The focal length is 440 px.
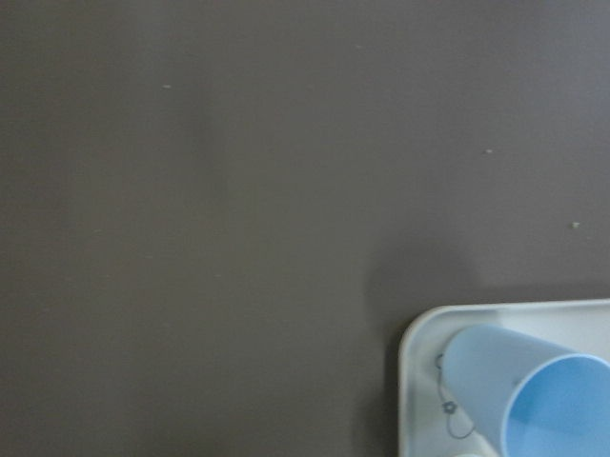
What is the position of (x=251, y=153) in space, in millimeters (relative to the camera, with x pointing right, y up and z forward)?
(-33, 47, 269)

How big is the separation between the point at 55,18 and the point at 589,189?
1.164 ft

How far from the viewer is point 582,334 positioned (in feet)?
1.05

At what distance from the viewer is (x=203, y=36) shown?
25.7 centimetres

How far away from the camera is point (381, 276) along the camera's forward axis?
0.952 ft

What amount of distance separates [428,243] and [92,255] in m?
0.21

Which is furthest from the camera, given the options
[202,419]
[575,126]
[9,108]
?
[575,126]

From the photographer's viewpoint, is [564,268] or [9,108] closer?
[9,108]

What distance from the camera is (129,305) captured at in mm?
265

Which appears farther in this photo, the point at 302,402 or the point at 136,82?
the point at 302,402

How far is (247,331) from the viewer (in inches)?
10.98

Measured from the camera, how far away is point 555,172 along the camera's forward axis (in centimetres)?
30.4

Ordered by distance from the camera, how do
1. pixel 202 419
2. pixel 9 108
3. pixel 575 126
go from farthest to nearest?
1. pixel 575 126
2. pixel 202 419
3. pixel 9 108

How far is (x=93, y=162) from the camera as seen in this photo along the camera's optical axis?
0.25 m

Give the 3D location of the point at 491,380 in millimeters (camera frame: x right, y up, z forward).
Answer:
(100, -80, 238)

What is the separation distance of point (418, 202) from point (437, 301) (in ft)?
0.22

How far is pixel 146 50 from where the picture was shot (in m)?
0.25

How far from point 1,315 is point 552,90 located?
37.2 cm

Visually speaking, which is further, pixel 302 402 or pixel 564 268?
pixel 564 268

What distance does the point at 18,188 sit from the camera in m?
0.25

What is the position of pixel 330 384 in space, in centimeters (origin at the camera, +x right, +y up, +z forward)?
(1.6, -10.1, 29.2)

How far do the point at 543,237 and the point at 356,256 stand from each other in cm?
13.4

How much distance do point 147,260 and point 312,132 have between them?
0.13m
